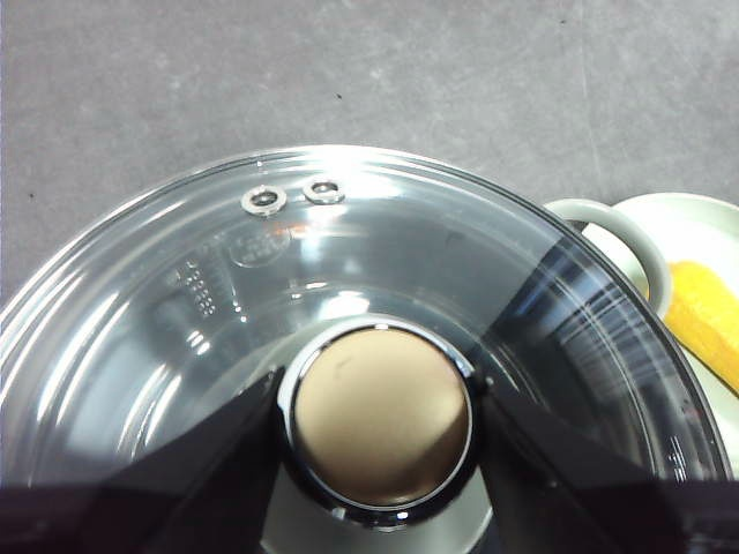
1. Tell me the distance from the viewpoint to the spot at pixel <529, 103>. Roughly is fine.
around 443 millimetres
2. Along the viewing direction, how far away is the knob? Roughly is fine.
around 116 millimetres
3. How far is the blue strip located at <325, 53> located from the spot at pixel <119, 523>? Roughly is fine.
blue strip not found
